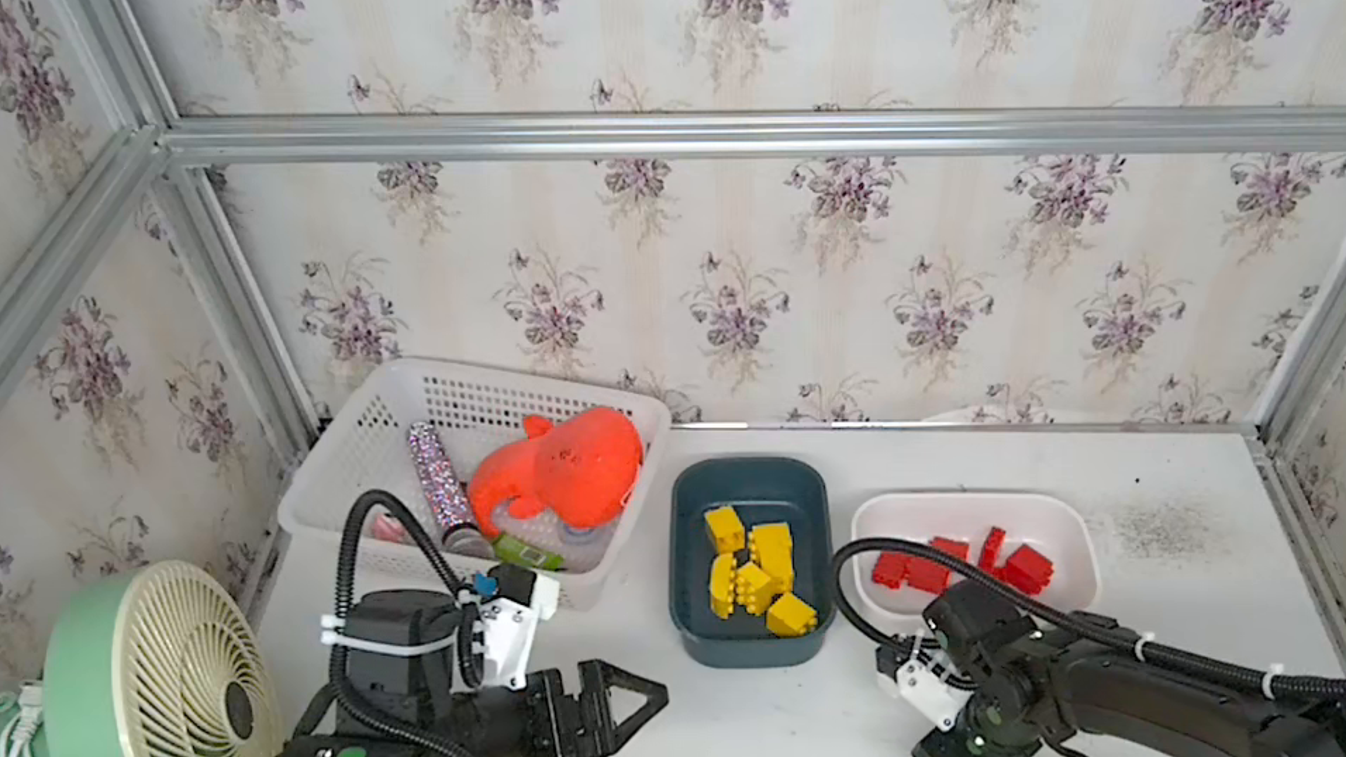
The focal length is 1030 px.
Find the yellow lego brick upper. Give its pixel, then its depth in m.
(789, 615), 1.034 m
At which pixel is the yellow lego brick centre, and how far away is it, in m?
(769, 545), 1.093 m
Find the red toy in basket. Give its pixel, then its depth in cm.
(580, 470), 107.1 cm
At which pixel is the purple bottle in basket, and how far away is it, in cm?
(445, 491), 110.6 cm
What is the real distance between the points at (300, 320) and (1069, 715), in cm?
96.0
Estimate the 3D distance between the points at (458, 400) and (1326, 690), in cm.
93.2
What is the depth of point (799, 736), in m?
0.98
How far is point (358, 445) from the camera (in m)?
1.11
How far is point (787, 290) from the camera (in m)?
1.17
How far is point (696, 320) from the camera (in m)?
1.20
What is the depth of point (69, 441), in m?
0.88
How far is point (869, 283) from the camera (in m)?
1.16
